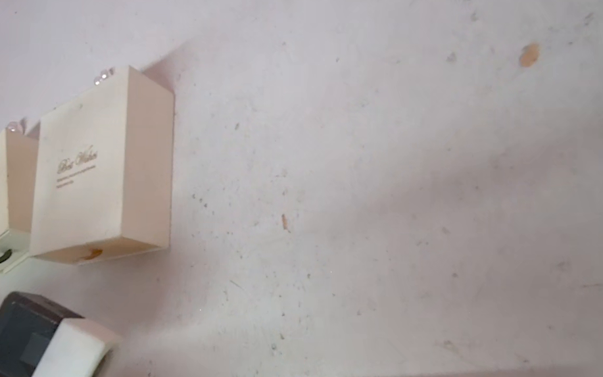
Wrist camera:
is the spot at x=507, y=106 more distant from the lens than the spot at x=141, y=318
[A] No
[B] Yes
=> [A] No
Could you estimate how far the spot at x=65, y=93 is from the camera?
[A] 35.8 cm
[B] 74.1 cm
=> [A] 35.8 cm
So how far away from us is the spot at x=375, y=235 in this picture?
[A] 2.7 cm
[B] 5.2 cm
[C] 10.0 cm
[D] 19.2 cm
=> [D] 19.2 cm
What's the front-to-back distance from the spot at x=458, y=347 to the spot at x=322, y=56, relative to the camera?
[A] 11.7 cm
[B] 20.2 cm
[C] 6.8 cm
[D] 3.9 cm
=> [C] 6.8 cm
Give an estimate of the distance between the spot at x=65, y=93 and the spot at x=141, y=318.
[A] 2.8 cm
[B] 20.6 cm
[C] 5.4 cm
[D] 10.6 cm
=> [B] 20.6 cm
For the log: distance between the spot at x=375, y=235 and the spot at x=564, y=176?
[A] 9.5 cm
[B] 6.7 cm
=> [B] 6.7 cm
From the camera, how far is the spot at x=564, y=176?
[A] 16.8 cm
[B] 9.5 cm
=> [A] 16.8 cm
